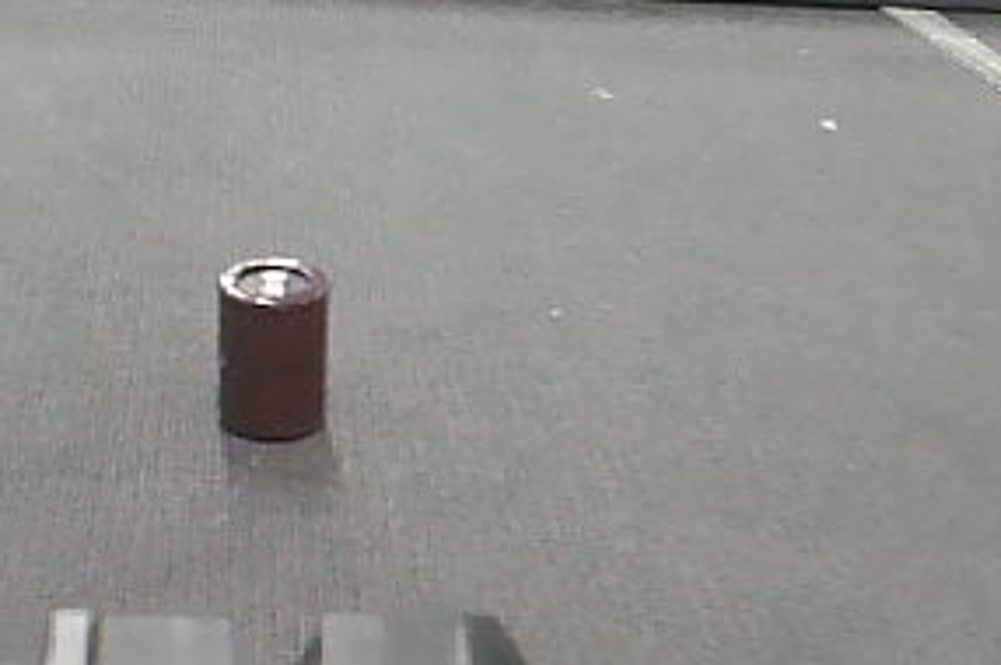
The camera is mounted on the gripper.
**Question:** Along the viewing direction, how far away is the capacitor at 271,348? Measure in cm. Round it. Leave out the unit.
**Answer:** 45

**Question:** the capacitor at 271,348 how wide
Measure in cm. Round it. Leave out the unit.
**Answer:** 3

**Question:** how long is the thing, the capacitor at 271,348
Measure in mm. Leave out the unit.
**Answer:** 51

